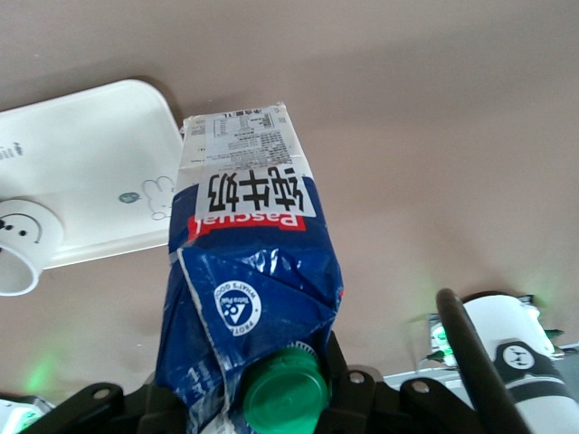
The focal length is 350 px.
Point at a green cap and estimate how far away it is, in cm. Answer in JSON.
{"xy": [286, 395], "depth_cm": 11.9}
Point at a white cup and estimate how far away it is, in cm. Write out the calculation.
Location: (31, 231)
Edge pixels: (31, 202), (31, 290)
Size in the image = 290 - 202 = 88 px
True size ≈ 11.2 cm
Distance = focal length × true size / size in the image = 350 × 11.2 / 88 = 44.5 cm
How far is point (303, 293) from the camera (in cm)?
12.1
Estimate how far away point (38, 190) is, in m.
0.441
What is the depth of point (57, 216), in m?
0.467
